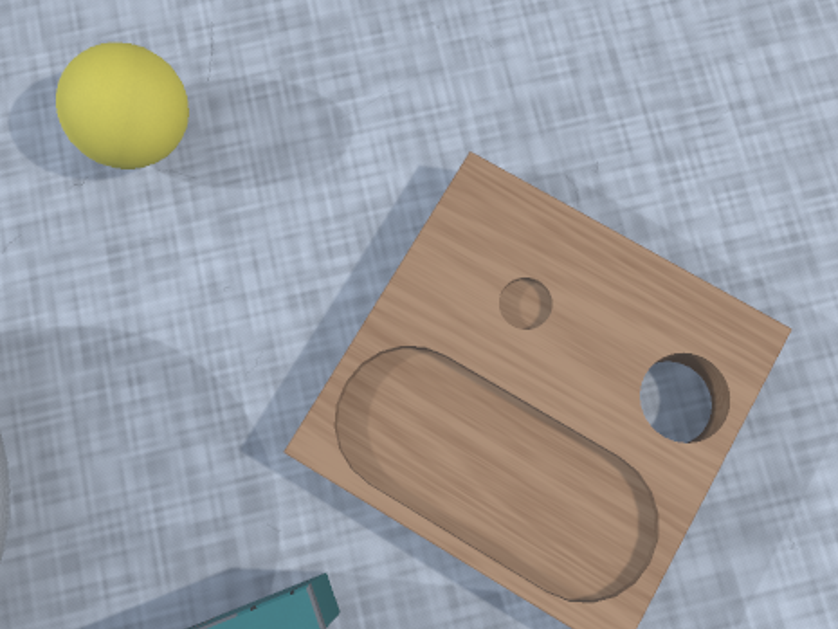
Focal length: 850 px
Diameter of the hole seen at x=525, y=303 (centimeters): 1.7 centimeters
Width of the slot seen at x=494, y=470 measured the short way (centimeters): 4.5 centimeters
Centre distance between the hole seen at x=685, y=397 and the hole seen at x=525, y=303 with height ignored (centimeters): 5.6 centimeters
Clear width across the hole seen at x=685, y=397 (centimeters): 2.7 centimeters
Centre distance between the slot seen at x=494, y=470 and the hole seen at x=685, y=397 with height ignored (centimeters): 6.2 centimeters
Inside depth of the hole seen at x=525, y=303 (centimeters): 0.4 centimeters
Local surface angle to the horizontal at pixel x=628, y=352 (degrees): 0 degrees
